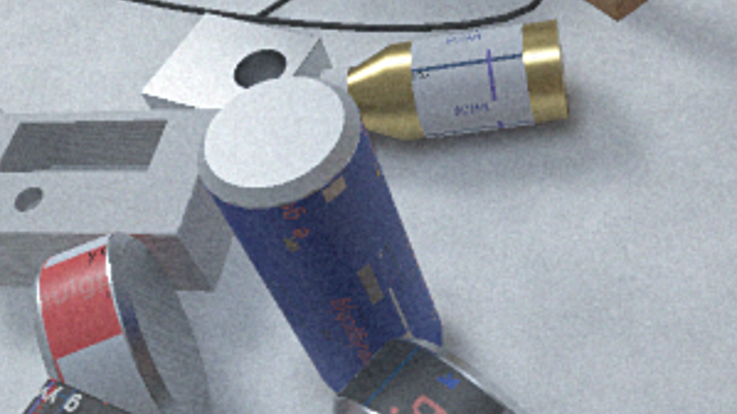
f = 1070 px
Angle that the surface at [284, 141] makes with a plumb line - 90 degrees
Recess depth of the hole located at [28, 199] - 0.9 centimetres
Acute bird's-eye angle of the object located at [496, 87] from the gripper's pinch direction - 0 degrees
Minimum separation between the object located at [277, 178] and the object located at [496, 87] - 7.2 centimetres
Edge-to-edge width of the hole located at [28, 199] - 1.4 centimetres
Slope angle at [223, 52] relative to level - 0 degrees
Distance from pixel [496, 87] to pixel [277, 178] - 16.5 centimetres
